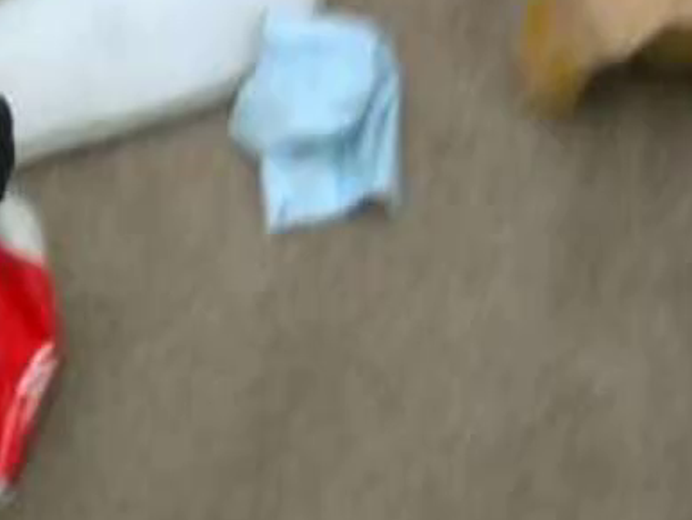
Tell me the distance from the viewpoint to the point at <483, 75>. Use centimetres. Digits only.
55.2

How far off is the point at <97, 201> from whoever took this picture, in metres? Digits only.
0.498

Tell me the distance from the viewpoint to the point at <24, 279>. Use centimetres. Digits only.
42.3

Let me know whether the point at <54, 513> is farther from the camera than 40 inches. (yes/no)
no

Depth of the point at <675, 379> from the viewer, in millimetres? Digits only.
459

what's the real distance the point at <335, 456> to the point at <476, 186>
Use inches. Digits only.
6.0

